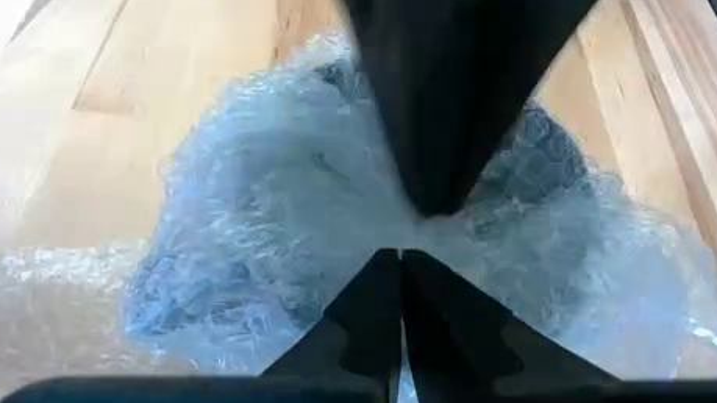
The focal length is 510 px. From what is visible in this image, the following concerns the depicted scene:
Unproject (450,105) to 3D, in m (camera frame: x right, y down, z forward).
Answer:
(0.018, -0.019, 0.099)

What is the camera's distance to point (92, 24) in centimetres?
27.4

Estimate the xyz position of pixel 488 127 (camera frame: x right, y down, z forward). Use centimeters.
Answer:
(2.7, -1.6, 10.7)

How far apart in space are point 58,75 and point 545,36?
248 millimetres

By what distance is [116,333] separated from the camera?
0.192 metres

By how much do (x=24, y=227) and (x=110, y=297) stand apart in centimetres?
5.1

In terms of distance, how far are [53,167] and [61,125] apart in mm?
24

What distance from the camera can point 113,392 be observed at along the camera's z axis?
0.035 meters

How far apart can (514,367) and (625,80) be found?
0.297 meters

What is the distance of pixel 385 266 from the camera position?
0.315ft

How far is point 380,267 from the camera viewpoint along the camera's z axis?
9.5cm

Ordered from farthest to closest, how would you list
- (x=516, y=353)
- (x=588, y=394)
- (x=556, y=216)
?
(x=556, y=216), (x=516, y=353), (x=588, y=394)

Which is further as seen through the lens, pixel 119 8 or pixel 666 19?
pixel 666 19

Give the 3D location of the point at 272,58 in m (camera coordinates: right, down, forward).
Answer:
(-0.048, -0.079, 0.277)

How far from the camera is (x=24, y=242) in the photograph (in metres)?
0.206

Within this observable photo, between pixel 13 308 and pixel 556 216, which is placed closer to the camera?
pixel 556 216

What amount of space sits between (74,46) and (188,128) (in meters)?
0.085

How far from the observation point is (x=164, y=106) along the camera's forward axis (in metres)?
0.250

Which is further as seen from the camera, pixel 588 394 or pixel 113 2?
pixel 113 2

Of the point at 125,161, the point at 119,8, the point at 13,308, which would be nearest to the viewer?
the point at 13,308

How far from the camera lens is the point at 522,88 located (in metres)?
0.104

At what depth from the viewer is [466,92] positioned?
98 millimetres

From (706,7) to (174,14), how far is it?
1.191ft
